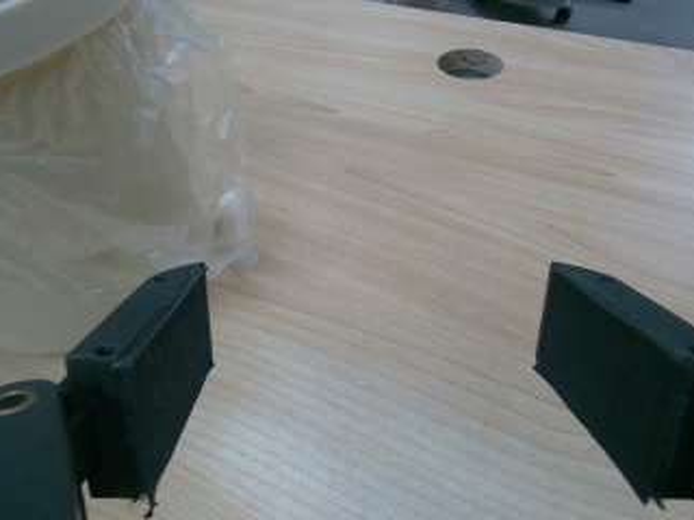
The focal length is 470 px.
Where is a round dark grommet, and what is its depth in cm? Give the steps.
Position in the image: (469, 63)
Opposite edges: (437, 62), (502, 62)
Size in pixels = 502 − 437 = 65 px
True size ≈ 4.9 cm
Distance from the camera = focal length × true size ÷ size in pixels = 470 × 4.9 ÷ 65 = 35.4 cm
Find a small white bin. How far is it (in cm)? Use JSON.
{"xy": [7, 228], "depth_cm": 15.2}
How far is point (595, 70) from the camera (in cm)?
34.3
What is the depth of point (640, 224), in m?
0.24
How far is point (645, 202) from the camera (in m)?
0.25
